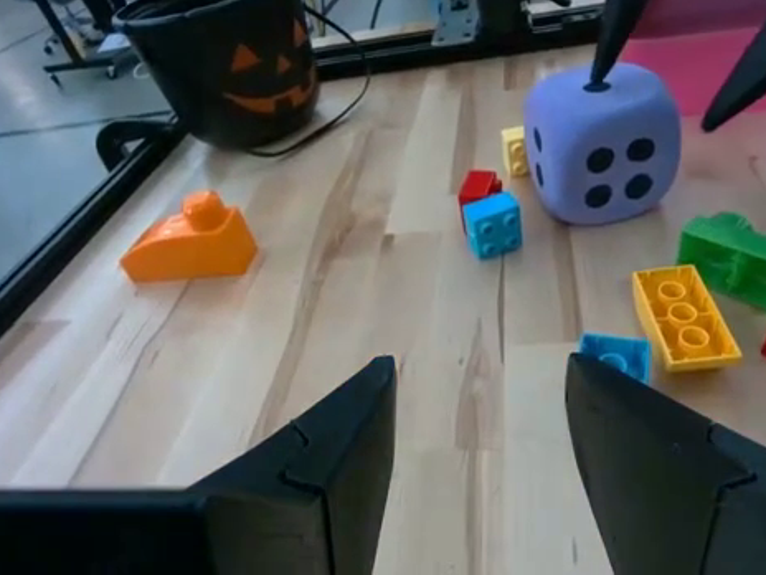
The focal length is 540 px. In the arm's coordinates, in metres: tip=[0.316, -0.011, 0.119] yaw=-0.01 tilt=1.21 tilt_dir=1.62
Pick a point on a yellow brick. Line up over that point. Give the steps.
Yellow brick: pixel (692, 342)
Spot straight below the gripper: below the picture
Offset right in the picture ≈ 0.092 m
Offset up in the picture ≈ 0.100 m
Picture right, in the arm's axes = (cos(yaw), sin(yaw)) = (cos(-0.01), sin(-0.01)) = (1.000, -0.010)
Picture up, in the arm's axes = (-sin(yaw), cos(yaw)) = (0.010, 1.000)
Move = offset right × picture right + offset up × picture up = 0.092 × (1.000, -0.010) + 0.100 × (0.010, 1.000) = (0.093, 0.099) m
New position = tip + move = (0.316, -0.011) + (0.093, 0.099) = (0.409, 0.088) m
Length of the move = √(0.093² + 0.099²) = 0.136 m
Lined up before moving (within 0.02 m)? 0.136 ≥ 0.02, so no
